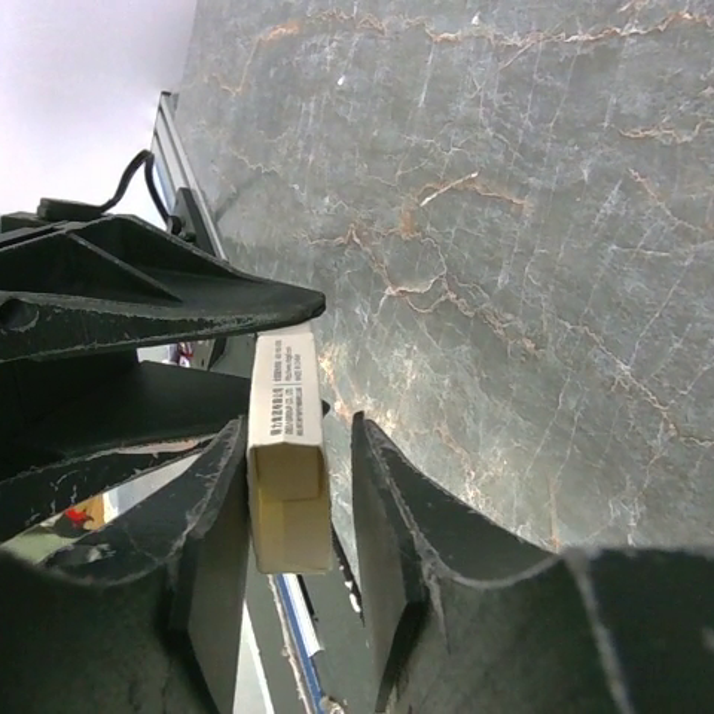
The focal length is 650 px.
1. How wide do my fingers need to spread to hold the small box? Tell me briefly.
From the image, the width of the small box is estimated at 1.4 cm.
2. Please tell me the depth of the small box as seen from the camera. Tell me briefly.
The distance between the lens and the small box is 12.0 cm.
